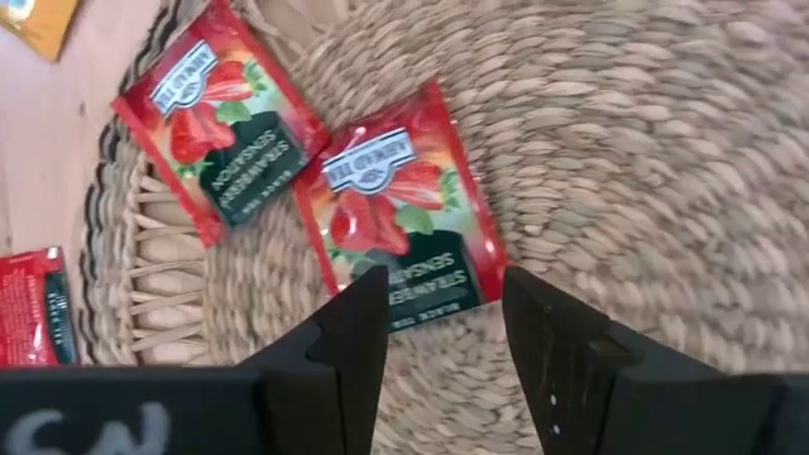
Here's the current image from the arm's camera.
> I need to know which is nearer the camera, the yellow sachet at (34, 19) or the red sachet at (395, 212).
the red sachet
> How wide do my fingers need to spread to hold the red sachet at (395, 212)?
6.4 centimetres
